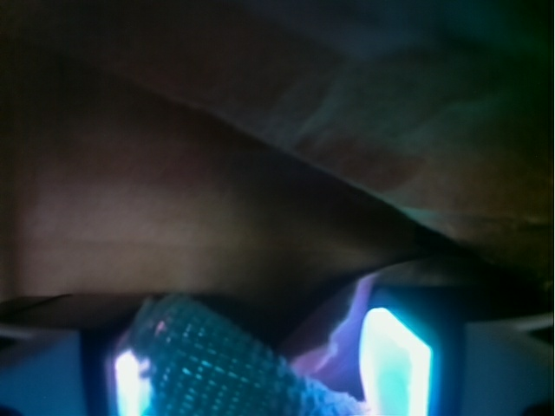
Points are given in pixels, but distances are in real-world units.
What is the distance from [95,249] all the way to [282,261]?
0.043 meters

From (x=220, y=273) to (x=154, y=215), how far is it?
0.066 ft

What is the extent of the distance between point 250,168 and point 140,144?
0.024 meters

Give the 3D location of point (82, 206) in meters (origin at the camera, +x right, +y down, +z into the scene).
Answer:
(-0.039, -0.001, 0.061)

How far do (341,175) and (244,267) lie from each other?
0.106 feet

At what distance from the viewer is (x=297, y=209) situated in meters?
0.068

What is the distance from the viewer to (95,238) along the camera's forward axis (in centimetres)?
6.2

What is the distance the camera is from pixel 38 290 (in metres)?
0.061

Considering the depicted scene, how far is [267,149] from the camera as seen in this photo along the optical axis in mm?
66

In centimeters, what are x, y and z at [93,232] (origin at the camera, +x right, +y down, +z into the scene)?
(-3.8, 0.4, 6.2)

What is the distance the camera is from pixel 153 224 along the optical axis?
6.4cm

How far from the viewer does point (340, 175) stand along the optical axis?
0.231 ft

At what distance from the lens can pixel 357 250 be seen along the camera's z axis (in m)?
0.071

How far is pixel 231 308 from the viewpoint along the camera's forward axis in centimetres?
6.9

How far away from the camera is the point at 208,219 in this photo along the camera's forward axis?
65 mm

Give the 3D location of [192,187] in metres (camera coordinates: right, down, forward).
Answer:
(-0.016, -0.006, 0.064)

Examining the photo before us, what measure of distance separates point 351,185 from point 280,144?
0.021m

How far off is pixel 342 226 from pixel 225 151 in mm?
33
